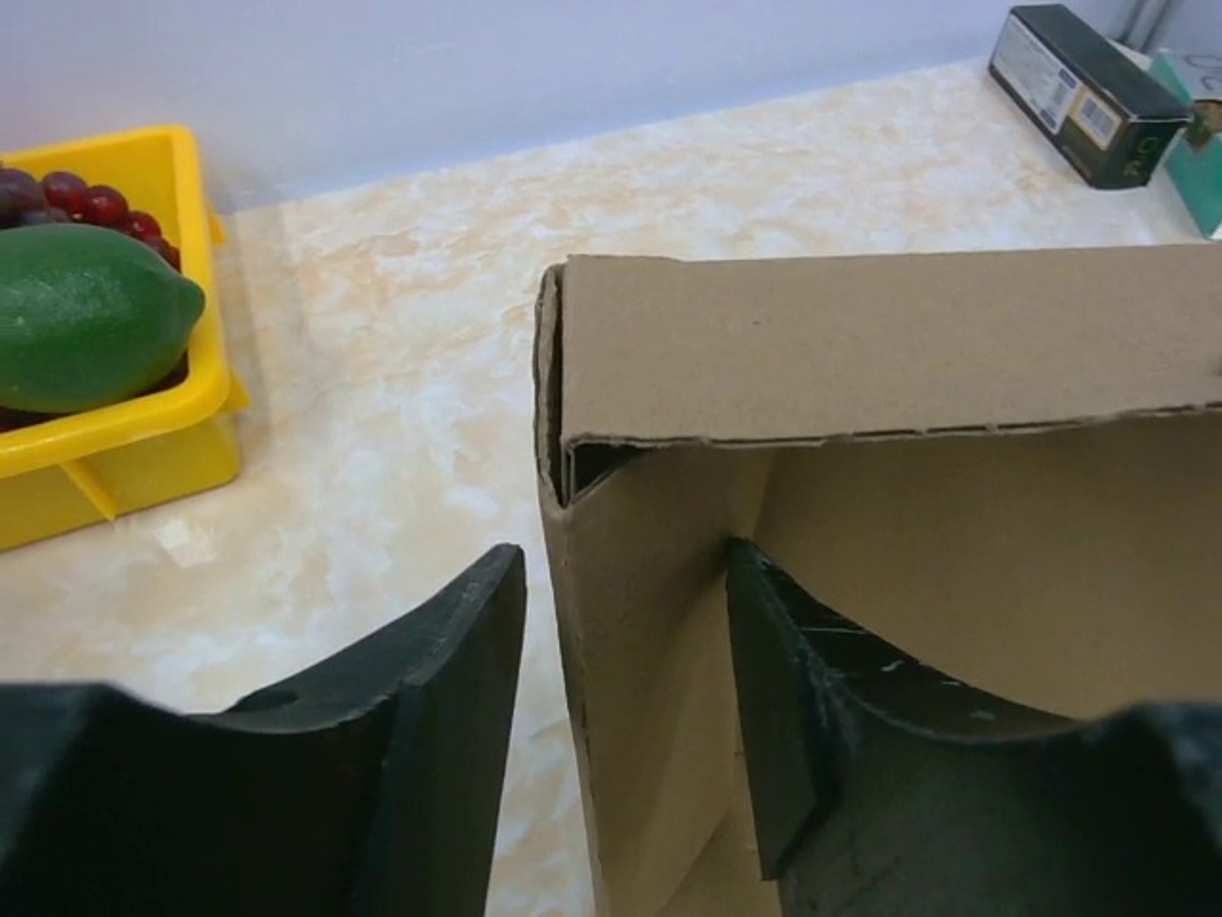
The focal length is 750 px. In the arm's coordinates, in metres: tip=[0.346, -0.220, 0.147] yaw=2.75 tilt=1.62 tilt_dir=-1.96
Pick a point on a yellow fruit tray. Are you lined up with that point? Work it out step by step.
Yellow fruit tray: at (115, 449)
Spot straight below the gripper: (625, 555)
Error right in the picture ≈ -0.200 m
Error up in the picture ≈ 0.108 m
Picture right, in the arm's axes = (cos(yaw), sin(yaw)) = (cos(2.75), sin(2.75)) = (-0.924, 0.382)
Picture up, in the arm's axes = (-sin(yaw), cos(yaw)) = (-0.382, -0.924)
Move = error right * picture right + error up * picture up = -0.200 * (-0.924, 0.382) + 0.108 * (-0.382, -0.924) = (0.144, -0.176) m
Target = tip + move = (0.346, -0.220) + (0.144, -0.176) = (0.490, -0.396) m
Length of the move = sqrt(0.144^2 + (-0.176)^2) = 0.227 m
Lined up (within 0.02 m)? 0.227 >= 0.02, so no
